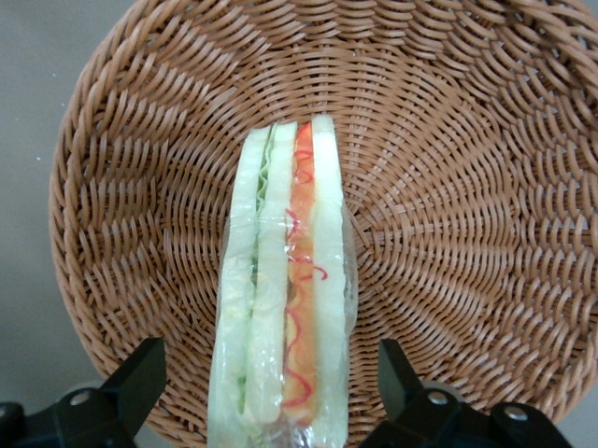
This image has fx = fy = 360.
distance the wrapped triangular sandwich at x=285, y=289 to the surface at x=325, y=271 = 18mm
the surface at x=62, y=162 compared to the surface at x=325, y=271, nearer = the surface at x=325, y=271
the surface at x=343, y=329 z distance from camera = 134mm
